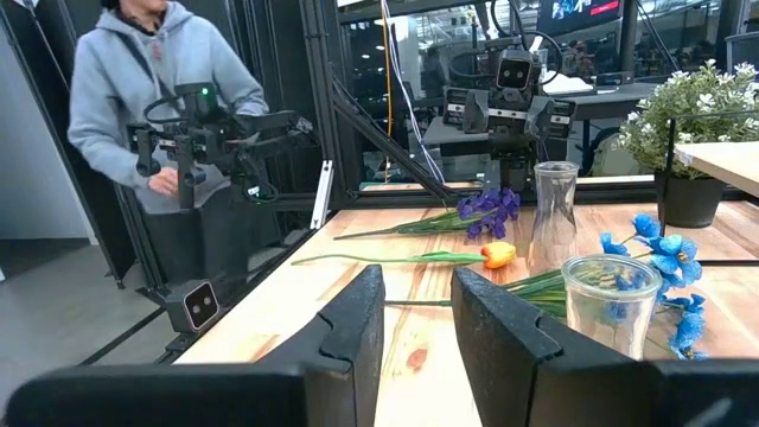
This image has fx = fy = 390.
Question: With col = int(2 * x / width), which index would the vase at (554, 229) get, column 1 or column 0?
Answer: column 1

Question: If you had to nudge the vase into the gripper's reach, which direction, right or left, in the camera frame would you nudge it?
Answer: left

